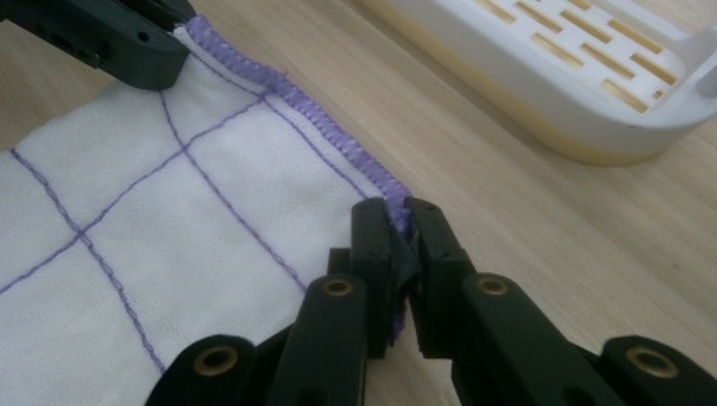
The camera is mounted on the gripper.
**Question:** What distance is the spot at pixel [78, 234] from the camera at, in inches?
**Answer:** 4.0 in.

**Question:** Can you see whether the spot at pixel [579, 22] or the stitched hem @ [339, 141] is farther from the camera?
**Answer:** The spot at pixel [579, 22].

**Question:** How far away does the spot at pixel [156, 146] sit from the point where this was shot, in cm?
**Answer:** 11.5 cm.

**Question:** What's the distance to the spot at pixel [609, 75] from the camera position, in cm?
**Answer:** 13.4 cm.

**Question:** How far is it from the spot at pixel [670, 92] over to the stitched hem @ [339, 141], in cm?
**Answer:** 11.0 cm.

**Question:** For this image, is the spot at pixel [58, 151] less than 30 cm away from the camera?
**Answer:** Yes.

